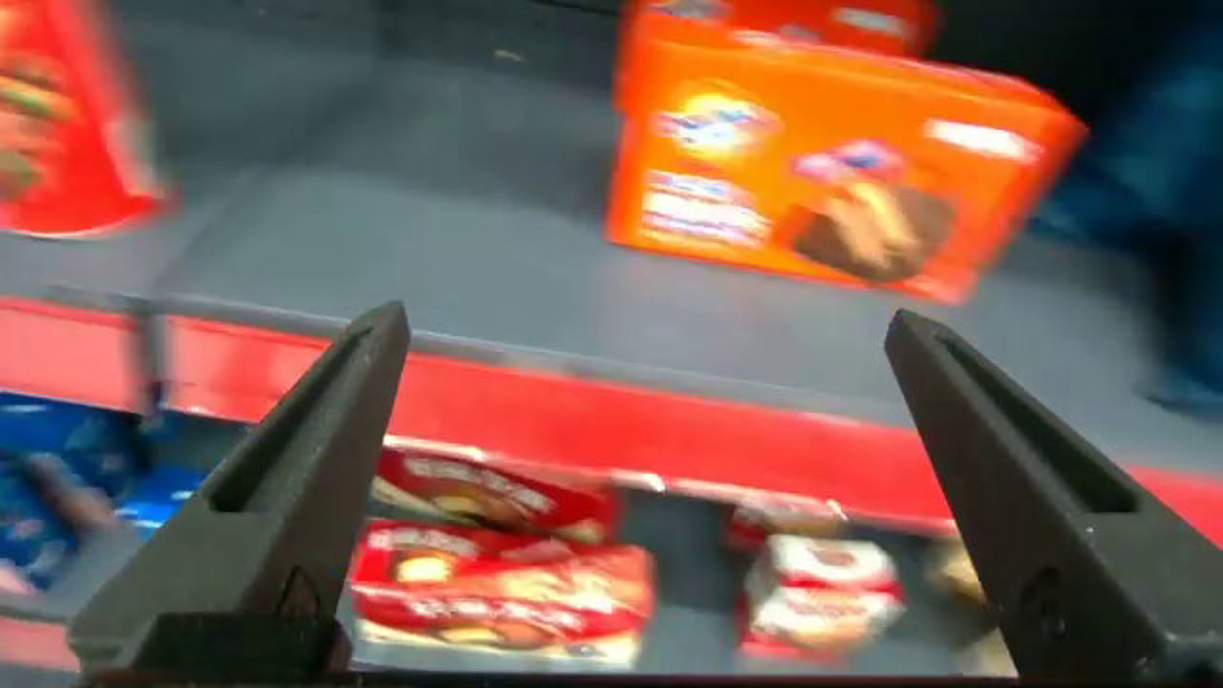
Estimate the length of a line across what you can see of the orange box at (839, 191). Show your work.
True size ≈ 10.7 cm
Edge pixels: (824, 277), (864, 53)
Apparent size = √((864 − 824)² + (277 − 53)²) = 228 px
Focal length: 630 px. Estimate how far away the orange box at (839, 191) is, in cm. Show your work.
Distance from the camera = focal length × true size ÷ apparent size = 630 × 10.7 ÷ 228 = 29.6 cm
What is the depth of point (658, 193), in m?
0.31
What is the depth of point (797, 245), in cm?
32.2
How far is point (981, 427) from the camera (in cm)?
9.2
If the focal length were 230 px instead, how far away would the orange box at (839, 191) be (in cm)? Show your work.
Distance from the camera = focal length × true size ÷ apparent size = 230 × 10.7 ÷ 228 = 10.8 cm
